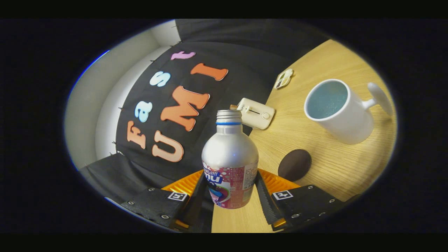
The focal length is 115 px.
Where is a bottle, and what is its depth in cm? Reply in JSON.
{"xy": [229, 164], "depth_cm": 9.9}
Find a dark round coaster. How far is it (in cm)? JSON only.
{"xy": [294, 164], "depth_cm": 21.1}
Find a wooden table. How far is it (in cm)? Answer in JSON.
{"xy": [315, 157], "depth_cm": 16.3}
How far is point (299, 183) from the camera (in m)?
0.167
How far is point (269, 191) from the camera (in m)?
0.083
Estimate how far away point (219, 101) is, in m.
0.721
